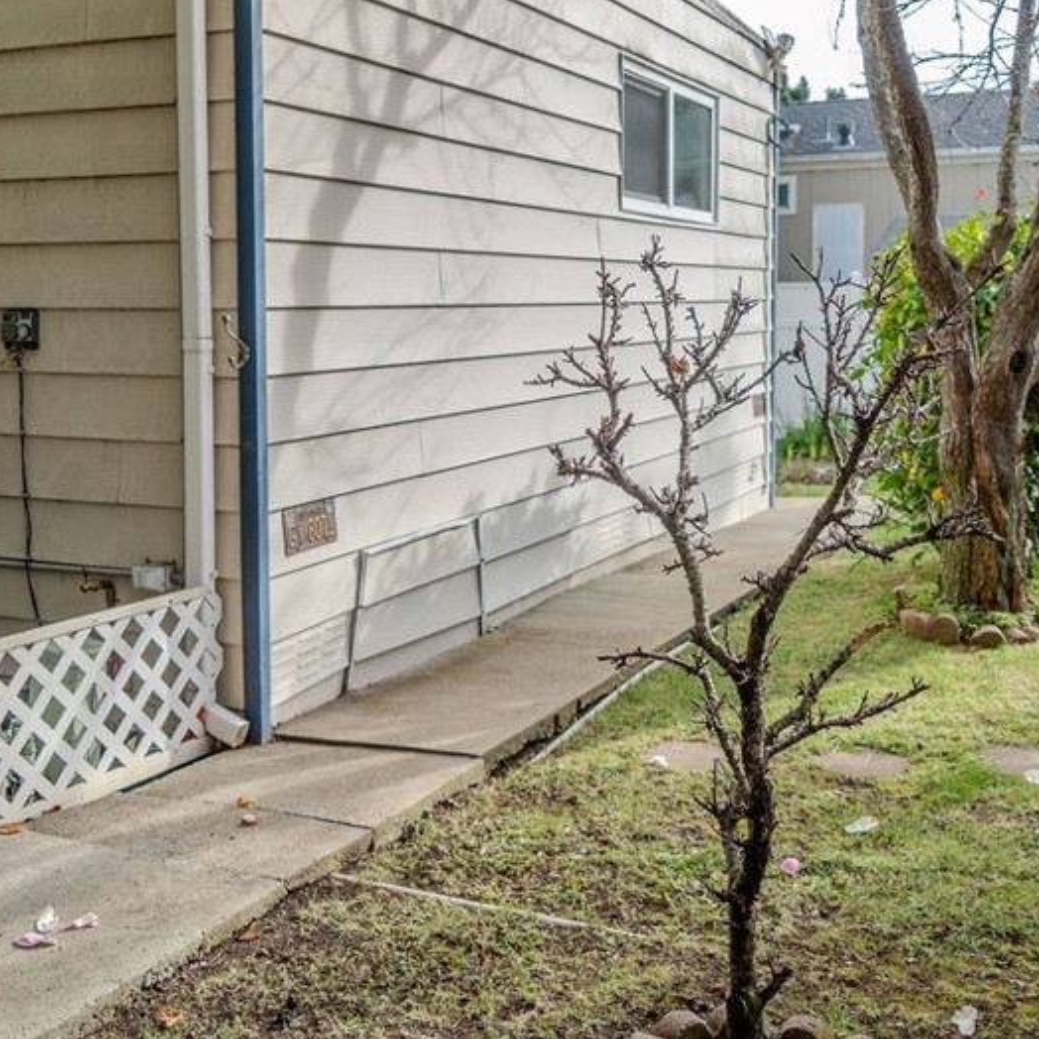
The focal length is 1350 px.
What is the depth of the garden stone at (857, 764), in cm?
404.1
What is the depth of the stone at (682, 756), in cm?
412.1
